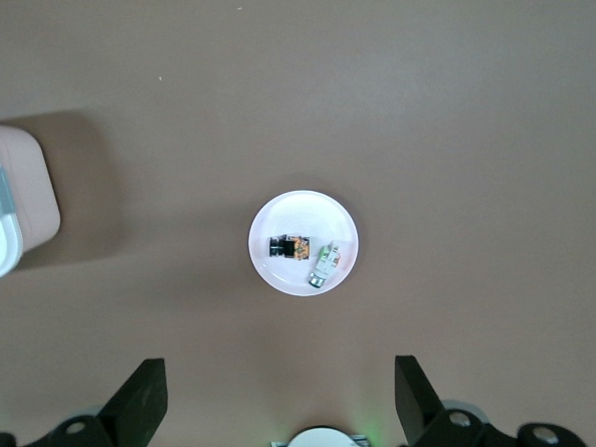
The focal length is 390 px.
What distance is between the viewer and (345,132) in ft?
2.072

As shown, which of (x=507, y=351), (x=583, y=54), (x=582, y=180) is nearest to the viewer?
(x=583, y=54)

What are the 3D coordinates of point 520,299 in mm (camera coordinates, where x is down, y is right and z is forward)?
(135, 393, 675)

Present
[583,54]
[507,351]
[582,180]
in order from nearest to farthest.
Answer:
[583,54] → [582,180] → [507,351]

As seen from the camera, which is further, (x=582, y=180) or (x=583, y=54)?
(x=582, y=180)

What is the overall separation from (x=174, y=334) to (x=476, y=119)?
2.125ft

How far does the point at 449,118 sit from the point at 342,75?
0.185 m

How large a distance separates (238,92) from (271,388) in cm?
53.8

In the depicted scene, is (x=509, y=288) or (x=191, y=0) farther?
(x=509, y=288)

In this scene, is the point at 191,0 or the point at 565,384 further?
the point at 565,384

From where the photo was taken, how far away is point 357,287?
2.253ft

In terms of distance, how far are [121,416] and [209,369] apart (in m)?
0.669

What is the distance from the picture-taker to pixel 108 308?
0.721 metres

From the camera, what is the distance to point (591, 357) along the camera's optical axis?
27.20 inches

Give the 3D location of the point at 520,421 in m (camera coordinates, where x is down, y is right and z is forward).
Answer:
(0.378, 0.424, 0.727)

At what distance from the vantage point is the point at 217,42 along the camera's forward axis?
612mm

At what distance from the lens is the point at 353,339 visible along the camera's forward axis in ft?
2.323

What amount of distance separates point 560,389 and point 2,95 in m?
1.109

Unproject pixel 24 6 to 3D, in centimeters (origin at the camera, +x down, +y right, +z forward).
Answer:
(-34.2, -43.0, 61.6)

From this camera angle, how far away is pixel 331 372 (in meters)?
0.725

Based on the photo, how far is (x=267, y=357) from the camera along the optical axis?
72.5 centimetres

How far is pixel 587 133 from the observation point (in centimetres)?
61.0

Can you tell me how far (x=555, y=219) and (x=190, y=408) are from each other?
75.0 cm
